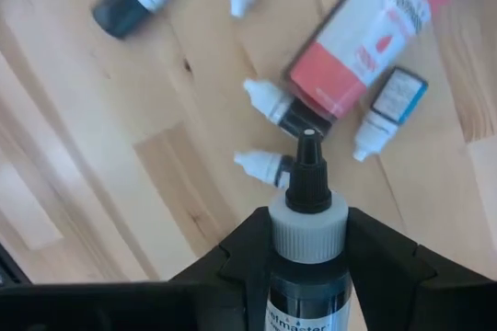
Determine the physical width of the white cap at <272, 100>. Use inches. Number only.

0.6

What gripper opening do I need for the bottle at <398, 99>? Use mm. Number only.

16

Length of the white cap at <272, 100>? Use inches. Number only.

1.0

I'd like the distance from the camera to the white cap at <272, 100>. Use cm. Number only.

14.8

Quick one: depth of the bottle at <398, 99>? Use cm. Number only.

13.9

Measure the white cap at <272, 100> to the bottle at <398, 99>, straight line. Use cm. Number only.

5.9

